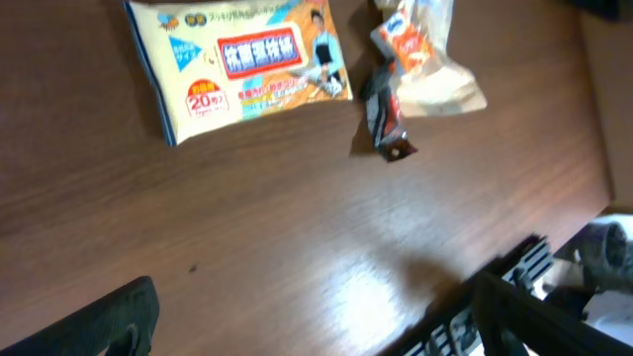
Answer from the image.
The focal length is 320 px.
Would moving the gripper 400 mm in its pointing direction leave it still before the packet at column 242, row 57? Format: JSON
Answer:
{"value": false}
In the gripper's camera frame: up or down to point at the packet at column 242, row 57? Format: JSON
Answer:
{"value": "up"}
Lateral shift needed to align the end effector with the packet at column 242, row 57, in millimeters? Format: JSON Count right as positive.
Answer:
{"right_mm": -77}
